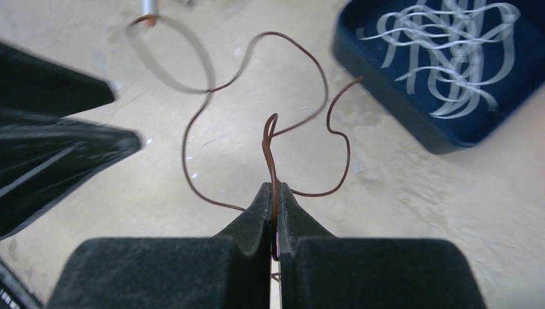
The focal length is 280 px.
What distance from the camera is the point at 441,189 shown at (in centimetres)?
30.0

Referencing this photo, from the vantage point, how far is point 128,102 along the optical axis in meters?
0.344

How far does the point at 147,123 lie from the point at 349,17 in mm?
263

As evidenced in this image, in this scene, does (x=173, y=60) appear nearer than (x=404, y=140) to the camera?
No

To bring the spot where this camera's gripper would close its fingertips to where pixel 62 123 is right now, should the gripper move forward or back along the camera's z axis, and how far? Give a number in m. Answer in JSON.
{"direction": "back", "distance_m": 0.023}

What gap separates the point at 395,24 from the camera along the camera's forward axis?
1.022ft

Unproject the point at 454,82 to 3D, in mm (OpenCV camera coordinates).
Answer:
(191, -83, 298)

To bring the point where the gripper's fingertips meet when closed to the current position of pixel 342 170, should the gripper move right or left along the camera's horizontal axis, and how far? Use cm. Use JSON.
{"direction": "right", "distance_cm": 7.3}

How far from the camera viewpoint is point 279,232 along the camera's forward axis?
0.085m

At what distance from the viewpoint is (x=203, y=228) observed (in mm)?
319

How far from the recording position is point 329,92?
0.323 m

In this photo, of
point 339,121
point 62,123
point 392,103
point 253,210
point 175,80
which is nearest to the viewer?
point 253,210

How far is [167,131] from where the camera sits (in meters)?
0.335

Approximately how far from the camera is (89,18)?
1.186 feet

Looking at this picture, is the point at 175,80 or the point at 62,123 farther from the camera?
the point at 175,80

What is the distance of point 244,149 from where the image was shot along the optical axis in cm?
32.5

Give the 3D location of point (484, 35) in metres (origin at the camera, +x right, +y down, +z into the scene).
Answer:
(0.231, -0.139, 0.309)

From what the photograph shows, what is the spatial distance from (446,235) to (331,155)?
148 millimetres

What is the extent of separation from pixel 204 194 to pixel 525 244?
34.8 centimetres

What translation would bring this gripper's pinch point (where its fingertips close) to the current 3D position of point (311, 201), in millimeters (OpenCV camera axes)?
(39, 32, 162)

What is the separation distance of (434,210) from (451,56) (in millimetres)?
170

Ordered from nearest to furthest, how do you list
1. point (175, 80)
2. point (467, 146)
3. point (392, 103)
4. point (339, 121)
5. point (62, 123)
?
1. point (62, 123)
2. point (467, 146)
3. point (392, 103)
4. point (339, 121)
5. point (175, 80)

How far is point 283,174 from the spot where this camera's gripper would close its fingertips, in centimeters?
16.8

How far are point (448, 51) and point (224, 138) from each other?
271mm

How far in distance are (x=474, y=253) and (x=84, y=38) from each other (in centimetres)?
53.0

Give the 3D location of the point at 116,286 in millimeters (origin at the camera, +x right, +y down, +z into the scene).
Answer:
(-18, 14, 31)
